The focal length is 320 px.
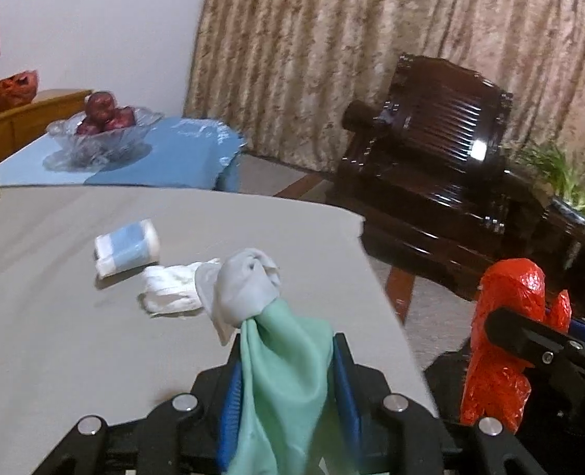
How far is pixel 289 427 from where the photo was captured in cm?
9.1

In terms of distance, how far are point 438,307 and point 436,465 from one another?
1293 mm

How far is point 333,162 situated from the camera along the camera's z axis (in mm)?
2226

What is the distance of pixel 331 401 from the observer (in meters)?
0.097

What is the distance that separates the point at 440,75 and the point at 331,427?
77.17 inches

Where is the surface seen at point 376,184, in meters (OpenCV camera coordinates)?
(0.346, -0.222, 1.295)

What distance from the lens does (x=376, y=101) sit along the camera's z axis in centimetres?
188.9

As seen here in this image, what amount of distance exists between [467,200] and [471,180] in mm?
299

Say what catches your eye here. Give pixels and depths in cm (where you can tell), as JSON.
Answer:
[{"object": "grey table", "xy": [1, 367]}, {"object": "blue-and-white paper cup", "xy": [127, 248], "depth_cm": 31.2}, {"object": "crumpled white tissue", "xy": [170, 290], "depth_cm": 27.6}, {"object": "red plastic bag", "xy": [498, 380], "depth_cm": 12.1}, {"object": "mint-green rubber glove", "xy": [288, 393], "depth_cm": 9.6}, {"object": "fruit bowl", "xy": [101, 135], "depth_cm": 50.0}]

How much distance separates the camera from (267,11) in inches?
73.92

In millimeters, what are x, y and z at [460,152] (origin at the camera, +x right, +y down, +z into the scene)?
(939, -497, 1583)

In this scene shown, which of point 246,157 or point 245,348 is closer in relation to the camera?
point 245,348

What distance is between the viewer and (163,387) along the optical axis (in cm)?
22.5

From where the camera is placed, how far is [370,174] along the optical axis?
129.1cm

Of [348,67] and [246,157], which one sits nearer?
[348,67]

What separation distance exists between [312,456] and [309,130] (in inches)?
89.02

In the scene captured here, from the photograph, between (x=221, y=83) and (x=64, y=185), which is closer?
(x=64, y=185)

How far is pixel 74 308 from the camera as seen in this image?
0.882 ft
